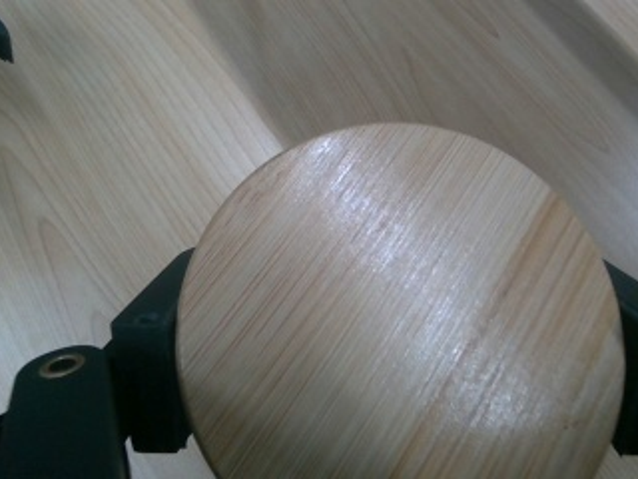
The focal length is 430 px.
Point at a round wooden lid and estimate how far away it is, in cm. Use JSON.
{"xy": [401, 344], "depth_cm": 6.9}
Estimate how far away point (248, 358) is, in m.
0.068
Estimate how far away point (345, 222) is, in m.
0.075
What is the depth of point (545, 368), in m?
0.069
